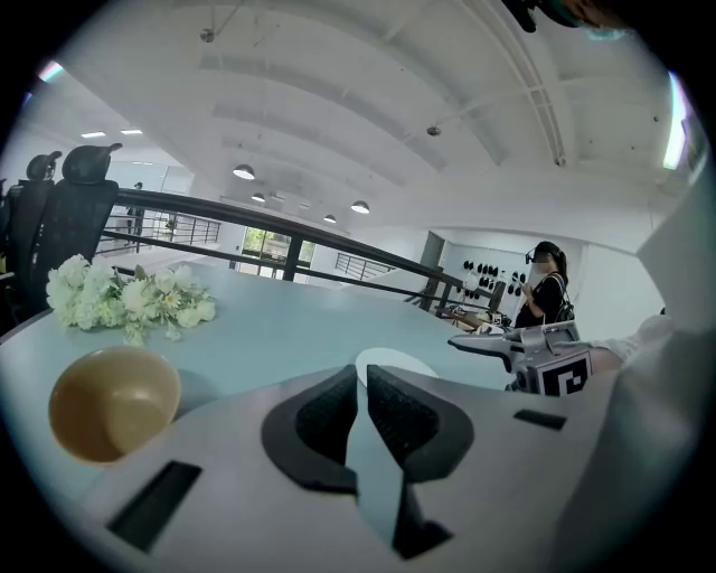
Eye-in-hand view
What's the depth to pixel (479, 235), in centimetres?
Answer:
367.2 cm.
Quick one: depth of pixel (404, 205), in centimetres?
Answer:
450.8 cm.
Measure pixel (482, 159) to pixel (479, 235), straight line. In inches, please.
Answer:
72.8 in.
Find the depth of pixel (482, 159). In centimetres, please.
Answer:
246.1 cm.
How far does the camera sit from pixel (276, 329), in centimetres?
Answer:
30.6 cm.
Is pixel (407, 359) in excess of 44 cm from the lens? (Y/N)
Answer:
N.
